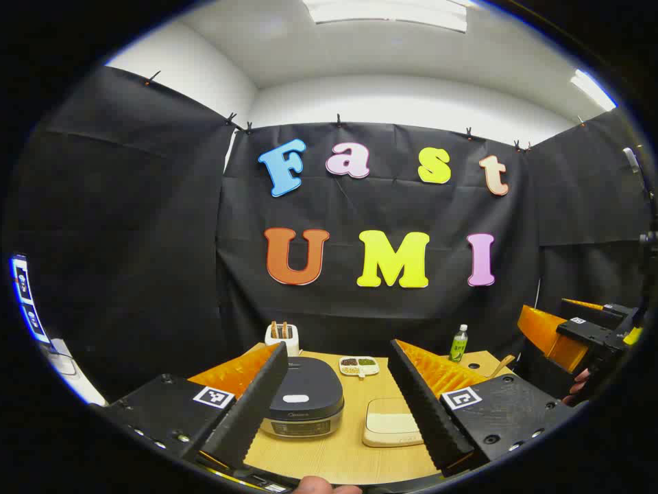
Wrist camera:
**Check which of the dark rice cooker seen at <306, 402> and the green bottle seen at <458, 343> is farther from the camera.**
the green bottle

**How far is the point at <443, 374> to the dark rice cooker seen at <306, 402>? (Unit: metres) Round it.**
roughly 0.34 metres

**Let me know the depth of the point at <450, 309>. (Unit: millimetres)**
roughly 868 millimetres

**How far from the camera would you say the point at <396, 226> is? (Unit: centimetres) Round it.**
roughly 95 centimetres

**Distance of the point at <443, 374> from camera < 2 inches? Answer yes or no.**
no

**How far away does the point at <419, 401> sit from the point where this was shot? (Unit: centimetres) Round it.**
roughly 7 centimetres

